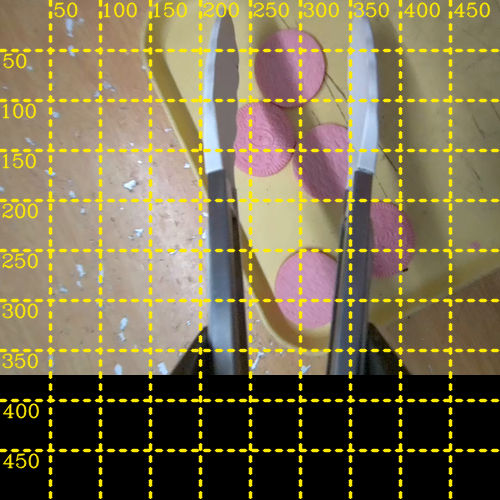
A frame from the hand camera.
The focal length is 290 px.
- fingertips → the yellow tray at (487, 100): 0.172 m
